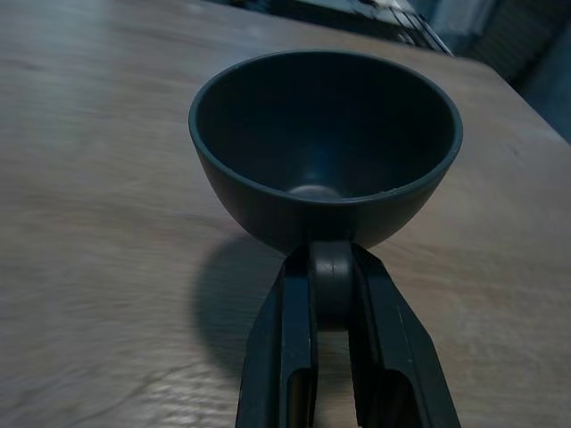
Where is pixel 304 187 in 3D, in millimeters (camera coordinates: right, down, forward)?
(10, -10, 179)

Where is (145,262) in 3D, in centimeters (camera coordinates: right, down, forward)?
(-7.2, 2.9, 18.9)

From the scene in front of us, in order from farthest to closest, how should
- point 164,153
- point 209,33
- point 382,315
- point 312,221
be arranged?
point 209,33 → point 164,153 → point 312,221 → point 382,315

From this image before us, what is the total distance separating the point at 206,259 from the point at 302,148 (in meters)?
0.080

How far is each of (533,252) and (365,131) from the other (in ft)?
0.600

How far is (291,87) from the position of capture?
0.154 metres

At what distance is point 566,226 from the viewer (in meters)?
0.286

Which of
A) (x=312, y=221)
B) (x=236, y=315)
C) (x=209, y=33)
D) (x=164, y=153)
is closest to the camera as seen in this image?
(x=312, y=221)

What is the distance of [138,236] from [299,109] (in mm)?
112

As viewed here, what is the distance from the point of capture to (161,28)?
38.2cm

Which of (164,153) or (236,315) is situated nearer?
(236,315)

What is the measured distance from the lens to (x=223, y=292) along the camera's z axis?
0.608 ft

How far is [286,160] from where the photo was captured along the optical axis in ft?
0.562

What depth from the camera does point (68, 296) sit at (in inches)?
6.60

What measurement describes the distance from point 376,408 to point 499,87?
0.528 m

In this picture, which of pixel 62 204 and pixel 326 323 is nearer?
pixel 326 323

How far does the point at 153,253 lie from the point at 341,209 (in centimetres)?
13.4

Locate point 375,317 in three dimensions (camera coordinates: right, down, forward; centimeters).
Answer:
(1.9, 2.2, 7.3)

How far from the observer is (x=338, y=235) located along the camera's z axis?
0.102 m

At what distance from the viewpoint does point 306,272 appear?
86 millimetres

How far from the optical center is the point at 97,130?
254 millimetres

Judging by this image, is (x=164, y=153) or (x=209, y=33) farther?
(x=209, y=33)

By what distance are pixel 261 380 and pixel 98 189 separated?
0.627 feet
